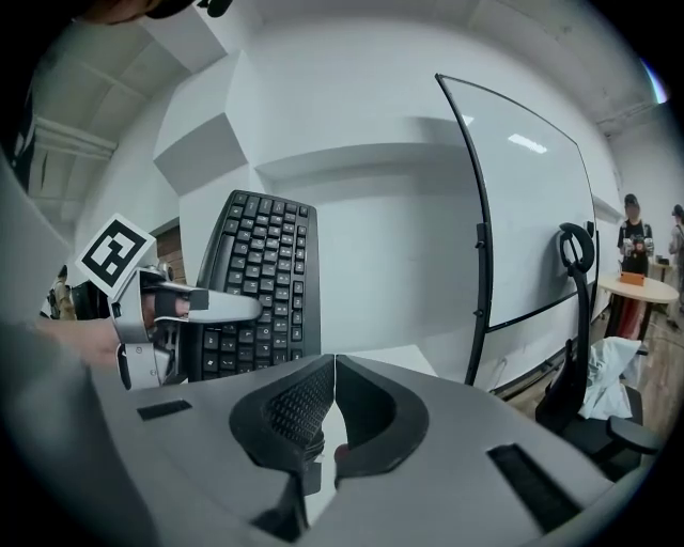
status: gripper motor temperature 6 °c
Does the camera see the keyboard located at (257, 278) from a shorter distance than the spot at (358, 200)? yes
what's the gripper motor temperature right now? 6 °c
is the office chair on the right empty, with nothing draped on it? no, there's a pale cloth or bag on it.
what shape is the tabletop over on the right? rounded
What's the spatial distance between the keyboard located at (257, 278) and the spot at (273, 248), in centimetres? approx. 4.7 centimeters
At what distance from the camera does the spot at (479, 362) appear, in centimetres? approx. 37.8 centimeters
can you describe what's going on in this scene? a black keyboard is being held up by a hand wearing a metallic gripper device in a white-walled room. there's a whiteboard and an office chair on the right, with people standing near a table in the background. a grey gripper fills the bottom of the view.
